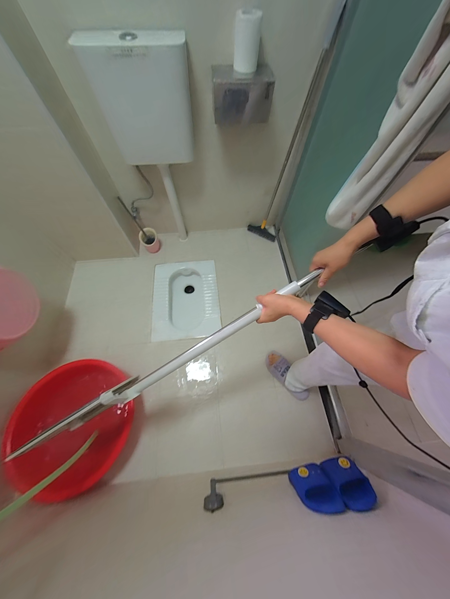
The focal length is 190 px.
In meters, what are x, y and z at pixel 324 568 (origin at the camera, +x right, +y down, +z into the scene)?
(0.186, 0.501, 0.358)

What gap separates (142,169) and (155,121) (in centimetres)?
21.6

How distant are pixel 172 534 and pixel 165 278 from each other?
45.59 inches

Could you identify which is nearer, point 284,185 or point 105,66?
point 105,66

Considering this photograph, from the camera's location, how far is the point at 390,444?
34.90 inches

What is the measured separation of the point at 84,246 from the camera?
4.127ft

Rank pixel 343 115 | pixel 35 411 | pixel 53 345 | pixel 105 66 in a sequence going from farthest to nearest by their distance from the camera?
pixel 53 345 → pixel 343 115 → pixel 35 411 → pixel 105 66

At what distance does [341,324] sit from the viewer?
1.167 feet

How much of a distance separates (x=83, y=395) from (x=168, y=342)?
44.9 cm

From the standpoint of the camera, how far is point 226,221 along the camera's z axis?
1441 mm

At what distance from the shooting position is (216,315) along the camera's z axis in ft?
4.01

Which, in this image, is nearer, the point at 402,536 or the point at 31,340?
the point at 402,536

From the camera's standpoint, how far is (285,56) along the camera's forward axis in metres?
0.70

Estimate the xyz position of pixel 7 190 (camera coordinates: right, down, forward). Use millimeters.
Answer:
(-994, -502, 882)

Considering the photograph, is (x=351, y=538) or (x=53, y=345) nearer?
(x=351, y=538)

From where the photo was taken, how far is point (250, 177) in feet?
3.91

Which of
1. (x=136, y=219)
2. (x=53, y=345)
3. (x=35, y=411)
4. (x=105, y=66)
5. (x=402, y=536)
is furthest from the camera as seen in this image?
(x=136, y=219)

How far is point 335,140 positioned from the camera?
1.06 m

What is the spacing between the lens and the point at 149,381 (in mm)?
531

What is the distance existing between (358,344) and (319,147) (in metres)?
1.21

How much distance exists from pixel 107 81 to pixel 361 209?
1.03m

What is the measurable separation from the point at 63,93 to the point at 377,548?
1632mm

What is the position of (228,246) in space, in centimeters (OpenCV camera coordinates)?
(2.5, -40.3, 145.7)
